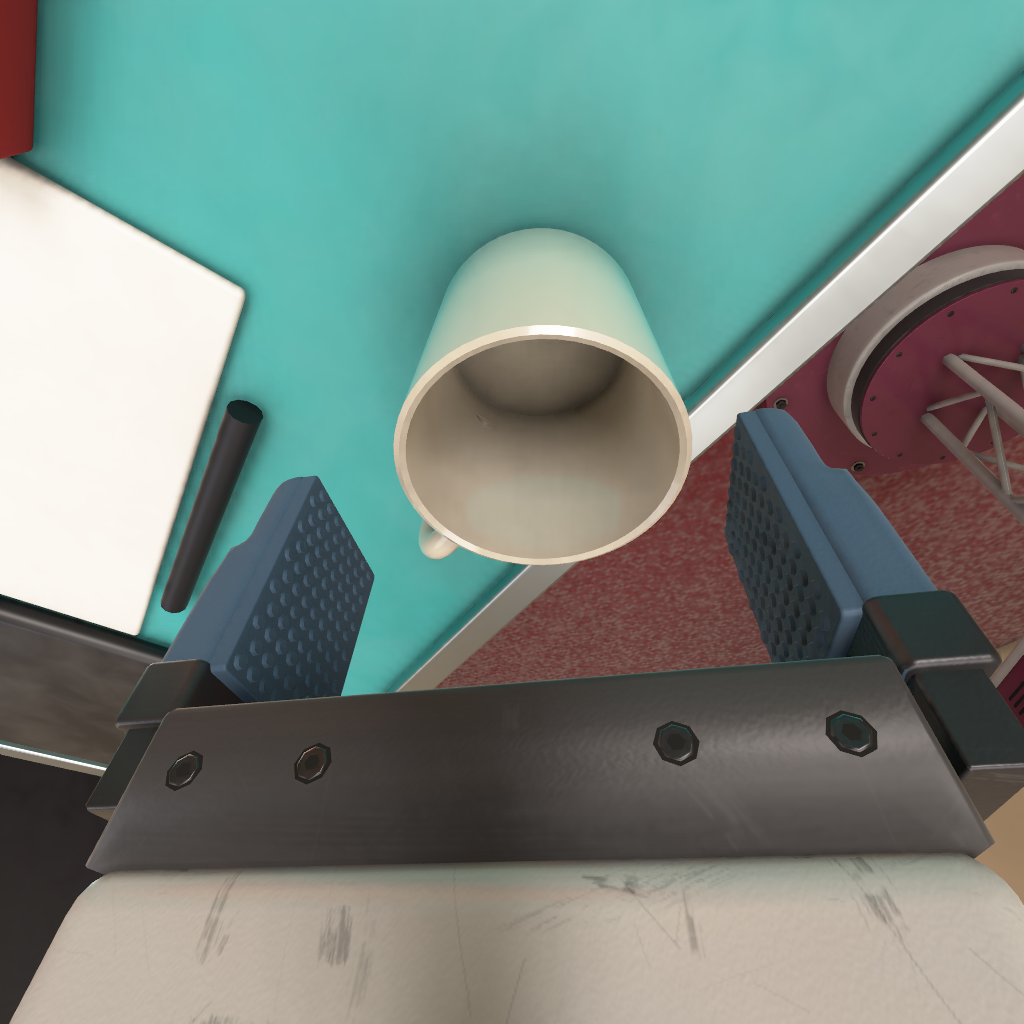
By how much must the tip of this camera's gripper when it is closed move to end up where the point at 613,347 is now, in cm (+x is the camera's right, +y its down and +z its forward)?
(2.1, -3.9, 0.0)

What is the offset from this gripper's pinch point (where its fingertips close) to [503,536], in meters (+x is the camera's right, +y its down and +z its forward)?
(-0.007, 0.010, 0.060)

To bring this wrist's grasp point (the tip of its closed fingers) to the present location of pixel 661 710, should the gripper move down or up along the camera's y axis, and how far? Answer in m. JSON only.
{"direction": "down", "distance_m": 0.024}

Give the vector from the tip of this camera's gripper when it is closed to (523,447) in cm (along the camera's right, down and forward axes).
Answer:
(0.1, -2.7, 10.1)

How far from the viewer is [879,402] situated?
875 mm

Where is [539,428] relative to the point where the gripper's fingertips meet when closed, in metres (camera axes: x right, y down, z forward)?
(0.008, -0.037, 0.112)

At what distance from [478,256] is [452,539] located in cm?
10.4

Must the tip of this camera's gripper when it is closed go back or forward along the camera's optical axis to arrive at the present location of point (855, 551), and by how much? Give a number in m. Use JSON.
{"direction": "back", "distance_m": 0.052}

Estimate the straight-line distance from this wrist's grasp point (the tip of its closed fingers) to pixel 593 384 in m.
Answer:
0.125

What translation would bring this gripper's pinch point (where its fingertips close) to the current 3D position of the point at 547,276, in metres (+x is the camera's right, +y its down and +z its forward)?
(0.006, -0.068, 0.025)

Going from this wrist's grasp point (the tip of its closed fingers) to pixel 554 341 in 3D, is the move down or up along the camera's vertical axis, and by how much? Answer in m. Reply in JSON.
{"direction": "up", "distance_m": 0.071}

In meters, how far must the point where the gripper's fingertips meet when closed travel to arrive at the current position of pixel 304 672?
0.062

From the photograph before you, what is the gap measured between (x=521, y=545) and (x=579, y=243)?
0.361 feet

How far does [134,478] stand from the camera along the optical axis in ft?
0.931

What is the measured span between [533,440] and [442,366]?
10.4 centimetres

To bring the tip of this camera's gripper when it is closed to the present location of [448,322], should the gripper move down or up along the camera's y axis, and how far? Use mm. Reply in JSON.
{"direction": "up", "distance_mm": 55}

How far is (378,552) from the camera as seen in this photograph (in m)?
0.327

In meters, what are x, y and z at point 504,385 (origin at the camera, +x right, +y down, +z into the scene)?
(-0.003, -0.057, 0.240)

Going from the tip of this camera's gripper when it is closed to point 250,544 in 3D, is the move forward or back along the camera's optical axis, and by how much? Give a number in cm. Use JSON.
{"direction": "back", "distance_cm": 2.1}

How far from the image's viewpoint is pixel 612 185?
19.1cm
